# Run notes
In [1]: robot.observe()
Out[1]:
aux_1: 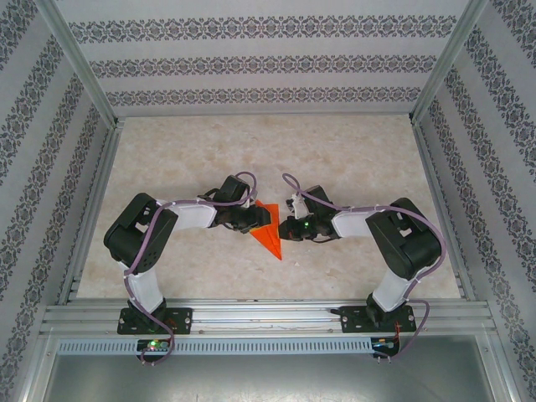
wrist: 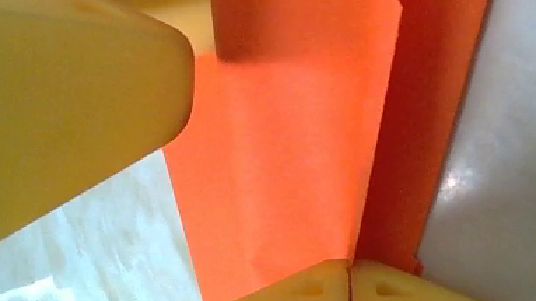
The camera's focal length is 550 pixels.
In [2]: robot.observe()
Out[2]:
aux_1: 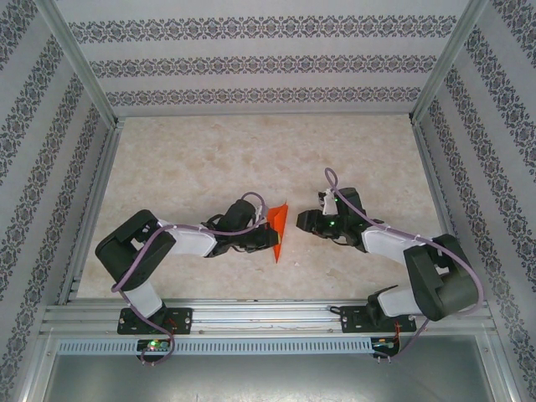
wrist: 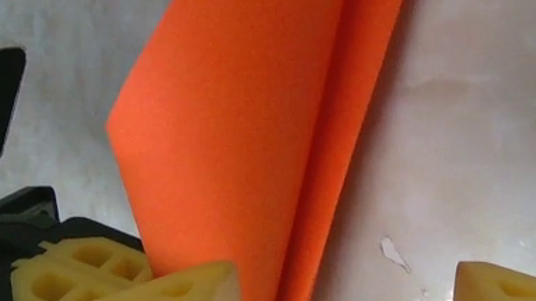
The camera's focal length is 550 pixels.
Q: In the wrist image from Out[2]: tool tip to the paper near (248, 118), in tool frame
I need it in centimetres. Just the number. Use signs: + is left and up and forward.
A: (2.3, 0.8, 4.4)
